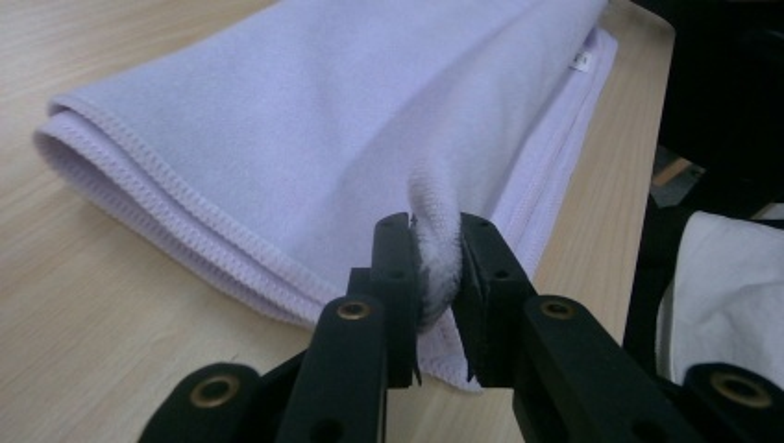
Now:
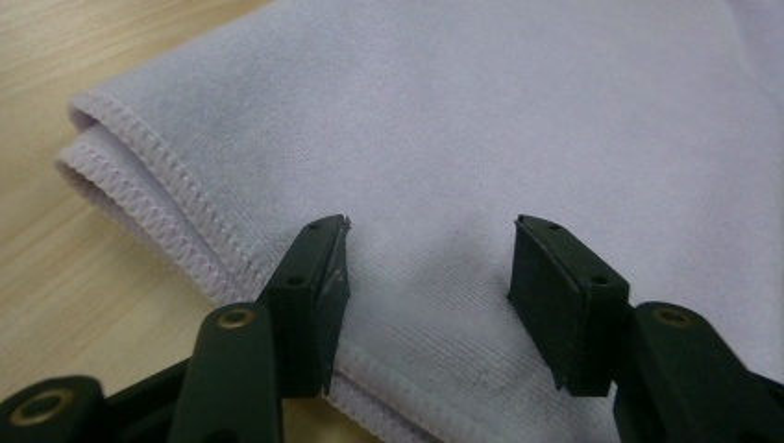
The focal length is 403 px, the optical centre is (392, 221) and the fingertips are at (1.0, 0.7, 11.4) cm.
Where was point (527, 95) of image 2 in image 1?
[398, 100]
